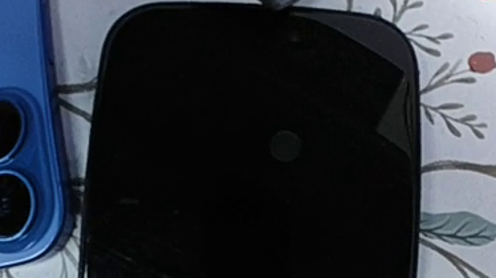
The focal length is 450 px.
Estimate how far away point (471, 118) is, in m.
0.101
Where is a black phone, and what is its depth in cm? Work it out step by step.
Location: (255, 158)
Edge pixels: (84, 262), (414, 272)
Apparent span = √((414 − 84)² + (272 − 262)²) = 330 px
Physical span ≈ 7.1 cm
Depth = focal length × physical span ÷ apparent span = 450 × 7.1 ÷ 330 = 9.7 cm
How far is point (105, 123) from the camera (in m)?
0.096
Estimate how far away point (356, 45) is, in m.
0.096
